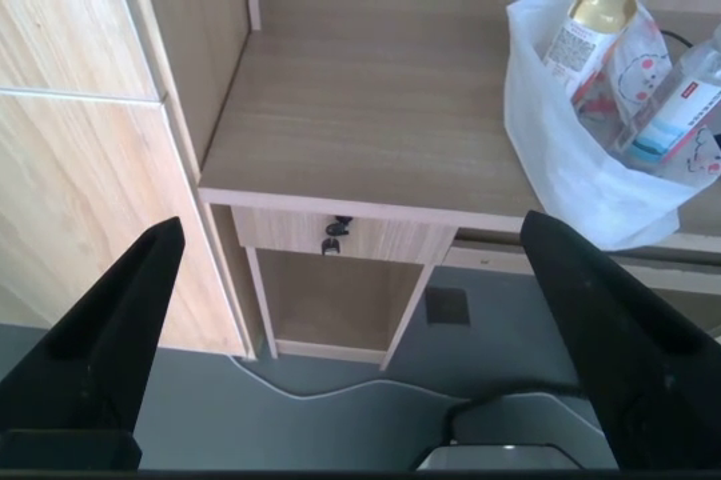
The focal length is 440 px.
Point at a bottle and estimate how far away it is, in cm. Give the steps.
Pixel: (566, 59)
Opposite edges: (563, 25), (607, 52)
Apparent span = √((607 − 563)² + (52 − 25)²) = 52 px
Physical span ≈ 5.9 cm
Depth = focal length × physical span / apparent span = 440 × 5.9 / 52 = 49.9 cm
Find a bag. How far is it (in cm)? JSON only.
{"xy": [617, 202], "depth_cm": 41.6}
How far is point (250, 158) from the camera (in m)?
0.534
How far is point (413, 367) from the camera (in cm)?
112.9
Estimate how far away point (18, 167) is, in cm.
53.2
